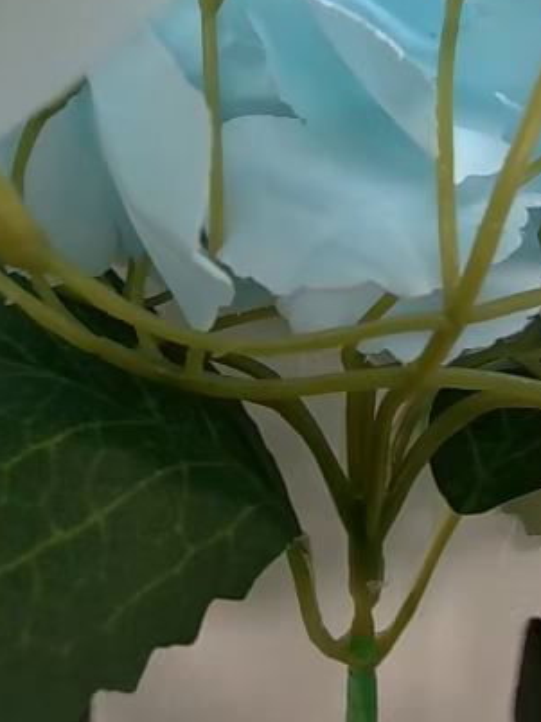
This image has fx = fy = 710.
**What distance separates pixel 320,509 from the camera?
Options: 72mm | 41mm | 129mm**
129mm

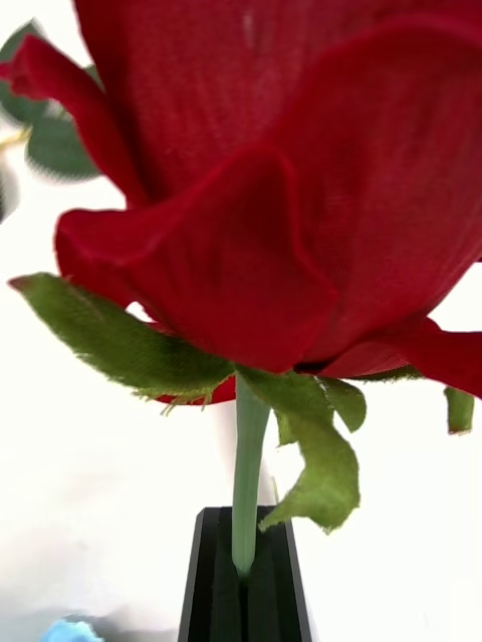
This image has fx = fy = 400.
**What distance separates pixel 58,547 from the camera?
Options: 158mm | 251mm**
251mm

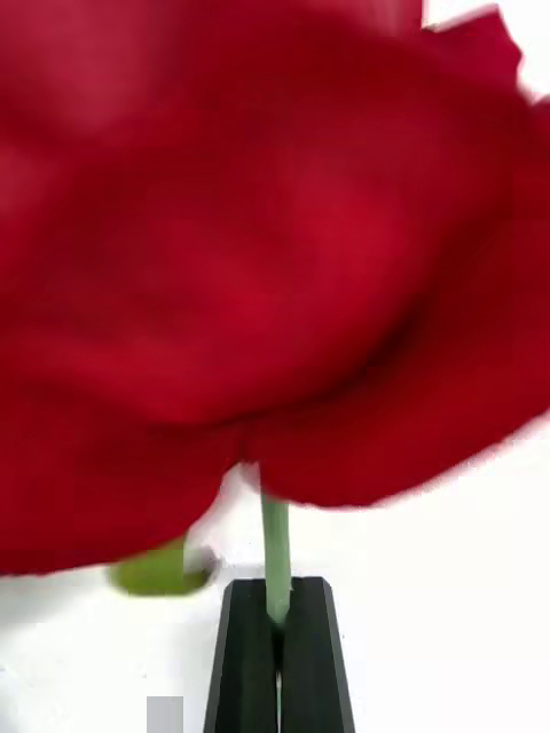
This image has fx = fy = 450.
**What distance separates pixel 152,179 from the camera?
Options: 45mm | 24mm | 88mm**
88mm

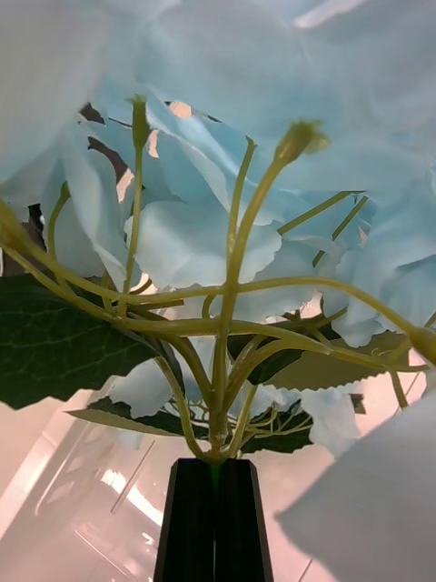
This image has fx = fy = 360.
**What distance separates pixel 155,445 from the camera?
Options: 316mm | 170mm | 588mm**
316mm

